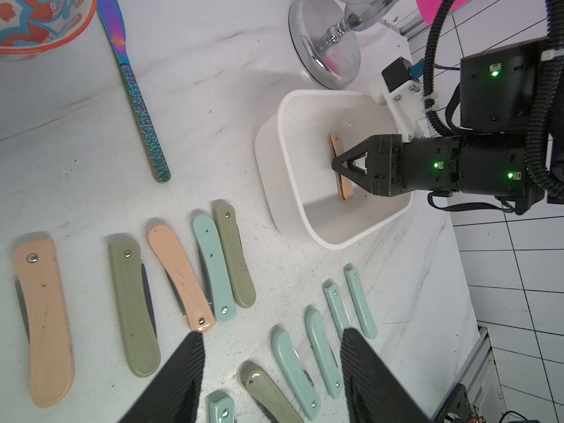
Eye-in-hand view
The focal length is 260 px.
**Question:** can u tell if the round bowl near <0, 10> is left or right of gripper
**Answer:** Left

**Question:** can u tell if the iridescent table knife near <110, 13> is left or right of gripper
**Answer:** Left

**Question:** How far should the fingers shift up or down, in the wrist frame, to be in line with the round bowl near <0, 10>?
**Answer:** Up 11.4 centimeters

**Question:** For alignment with the iridescent table knife near <110, 13>, how much vertical motion in the tool frame does the gripper need?
**Answer:** Up 11.9 centimeters

**Question:** Would the iridescent table knife near <110, 13> remain out ahead of the end effector after it moves 30 centimeters forward?
**Answer:** No

